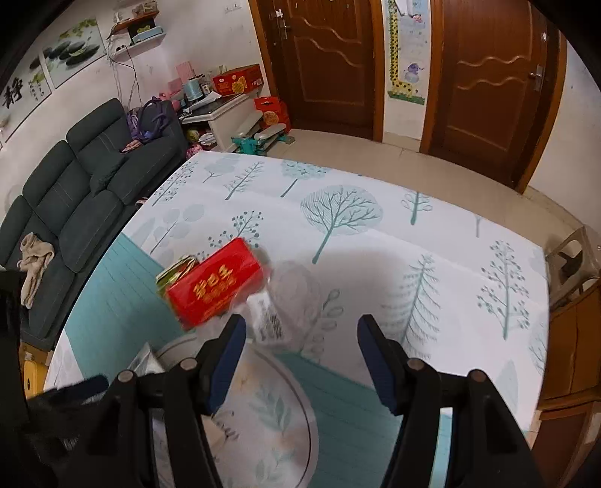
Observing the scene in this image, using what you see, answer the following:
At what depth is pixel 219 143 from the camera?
148.7 centimetres

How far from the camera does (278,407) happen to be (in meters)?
0.165

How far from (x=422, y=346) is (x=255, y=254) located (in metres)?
0.197

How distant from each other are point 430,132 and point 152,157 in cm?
194.3

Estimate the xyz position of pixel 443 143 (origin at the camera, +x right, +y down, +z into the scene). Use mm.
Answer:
(1097, -885, 1353)

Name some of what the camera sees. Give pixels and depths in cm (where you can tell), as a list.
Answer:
- clear plastic bag (286,300)
- dark green sofa (86,195)
- red carton (214,285): 19.2 cm
- stool (575,258)

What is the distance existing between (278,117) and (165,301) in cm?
177.1

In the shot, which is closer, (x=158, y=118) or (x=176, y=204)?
(x=176, y=204)

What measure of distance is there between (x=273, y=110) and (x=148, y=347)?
1.847 meters

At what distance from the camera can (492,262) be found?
20.2 cm

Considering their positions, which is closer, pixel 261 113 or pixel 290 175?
pixel 290 175

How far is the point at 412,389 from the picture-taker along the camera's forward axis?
64mm

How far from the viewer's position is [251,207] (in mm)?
299

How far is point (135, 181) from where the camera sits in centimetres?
117.4

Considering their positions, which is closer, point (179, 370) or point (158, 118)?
point (179, 370)

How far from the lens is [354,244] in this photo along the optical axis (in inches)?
9.58

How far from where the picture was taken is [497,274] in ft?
0.631

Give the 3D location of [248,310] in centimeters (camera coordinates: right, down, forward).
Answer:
(-4.8, 4.8, 20.7)
